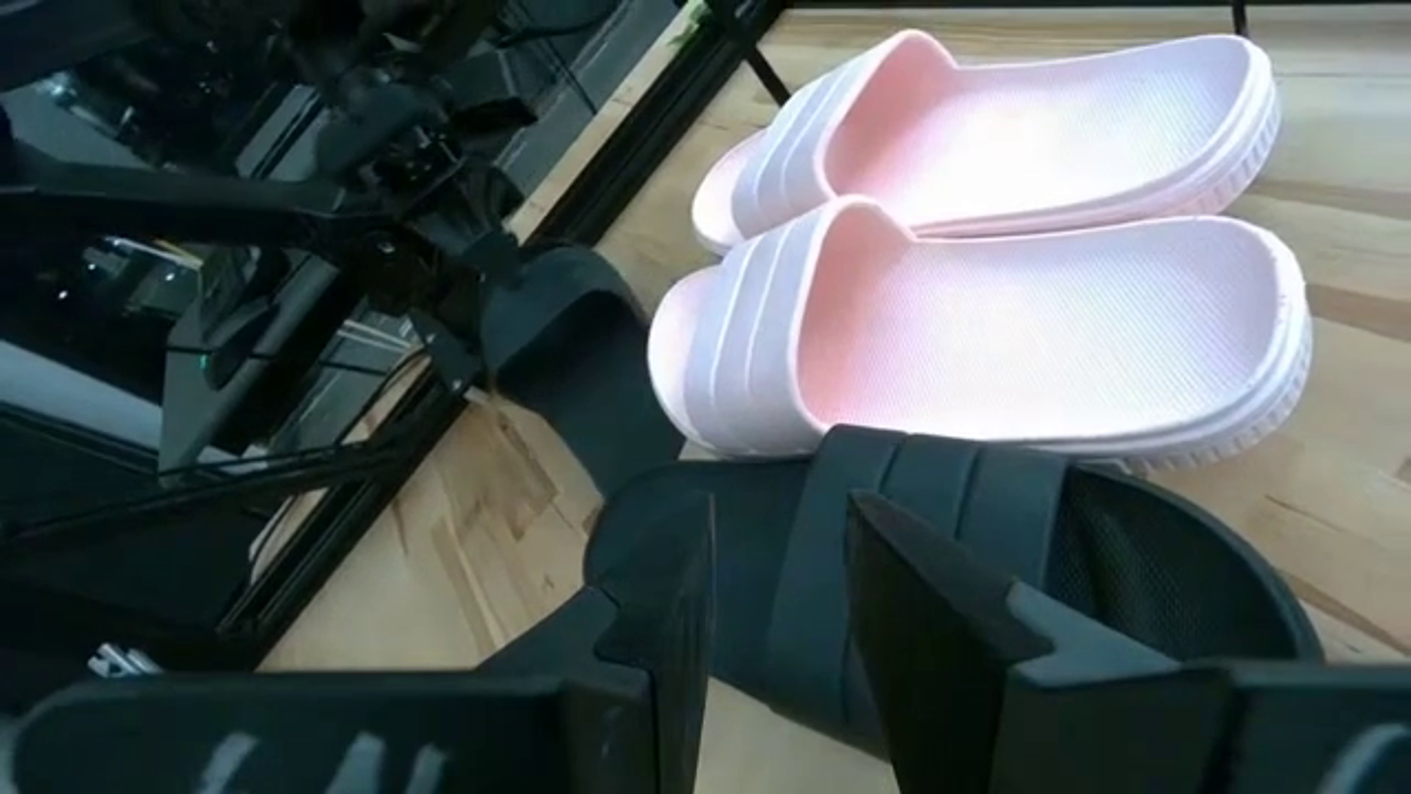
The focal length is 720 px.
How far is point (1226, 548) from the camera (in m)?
0.17
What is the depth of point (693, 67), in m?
0.63
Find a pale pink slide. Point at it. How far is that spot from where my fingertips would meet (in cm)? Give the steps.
Where the fingertips would meet: pixel (790, 518), depth ≈ 10.9 cm
Pale pink slide: pixel (1118, 135), depth ≈ 24.6 cm
Forward = object depth - fingertip depth = 24.6 - 10.9 = 13.7 cm
Right of the fingertips ≈ 12.7 cm
Down from the fingertips ≈ -10.9 cm
Distance = sqrt(forward^2 + right^2 + down^2) = sqrt(13.7^2 + 12.7^2 + (-10.9)^2) = 21.6 cm
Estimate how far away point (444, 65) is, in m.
0.46
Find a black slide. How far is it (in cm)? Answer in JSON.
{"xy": [1094, 537], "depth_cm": 19.7}
